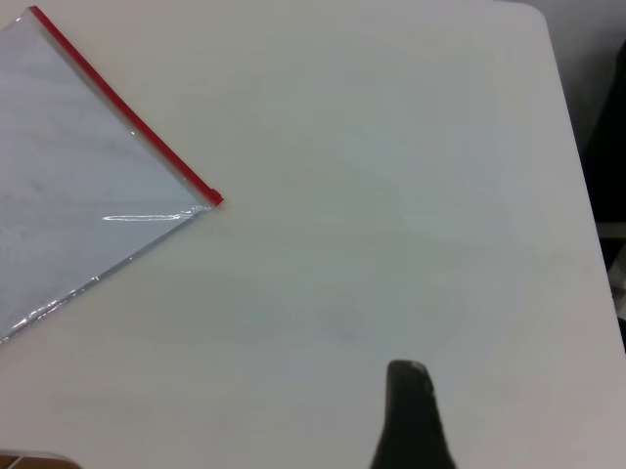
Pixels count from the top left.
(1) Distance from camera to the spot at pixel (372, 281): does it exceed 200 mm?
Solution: yes
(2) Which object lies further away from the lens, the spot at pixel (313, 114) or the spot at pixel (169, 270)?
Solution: spot at pixel (313, 114)
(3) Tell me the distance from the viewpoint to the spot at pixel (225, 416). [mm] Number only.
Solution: 453
